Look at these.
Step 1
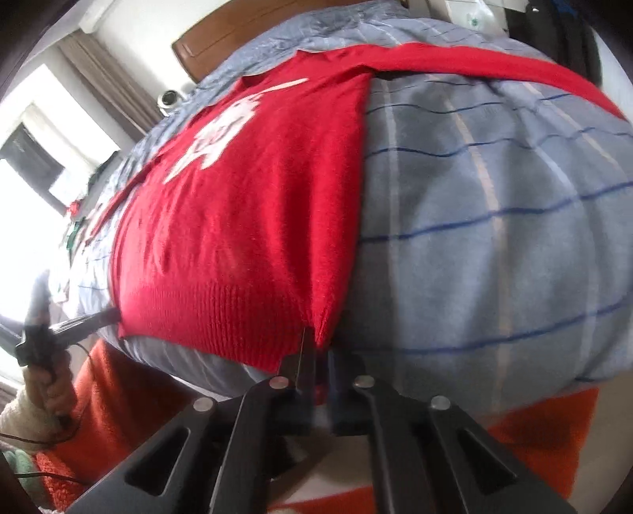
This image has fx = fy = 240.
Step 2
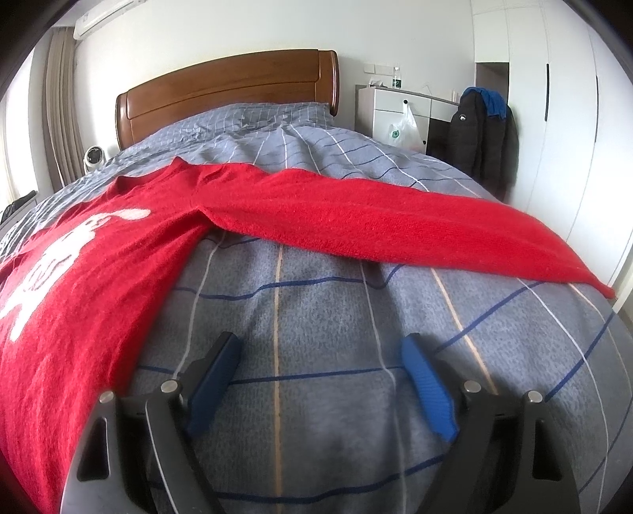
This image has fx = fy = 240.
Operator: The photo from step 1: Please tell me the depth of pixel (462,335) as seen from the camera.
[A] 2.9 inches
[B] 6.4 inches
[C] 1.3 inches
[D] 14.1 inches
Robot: [A]
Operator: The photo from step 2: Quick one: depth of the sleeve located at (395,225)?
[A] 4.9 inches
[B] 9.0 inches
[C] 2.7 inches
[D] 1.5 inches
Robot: [A]
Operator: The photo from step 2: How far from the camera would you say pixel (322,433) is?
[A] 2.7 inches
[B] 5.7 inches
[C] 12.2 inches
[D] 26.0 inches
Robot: [A]
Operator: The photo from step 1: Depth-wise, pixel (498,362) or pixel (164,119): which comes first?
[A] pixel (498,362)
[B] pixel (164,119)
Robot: [A]
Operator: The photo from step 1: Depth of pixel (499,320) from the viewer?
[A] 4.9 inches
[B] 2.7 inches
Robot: [B]
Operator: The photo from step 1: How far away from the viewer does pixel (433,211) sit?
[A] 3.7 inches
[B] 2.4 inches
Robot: [A]
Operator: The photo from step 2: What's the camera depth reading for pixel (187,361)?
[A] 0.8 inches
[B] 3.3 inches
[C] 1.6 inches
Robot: [B]
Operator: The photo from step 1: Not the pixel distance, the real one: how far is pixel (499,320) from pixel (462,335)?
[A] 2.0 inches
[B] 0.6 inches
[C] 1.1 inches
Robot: [B]
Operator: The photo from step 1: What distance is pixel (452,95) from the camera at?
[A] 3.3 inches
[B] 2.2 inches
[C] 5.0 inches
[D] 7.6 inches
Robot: [C]
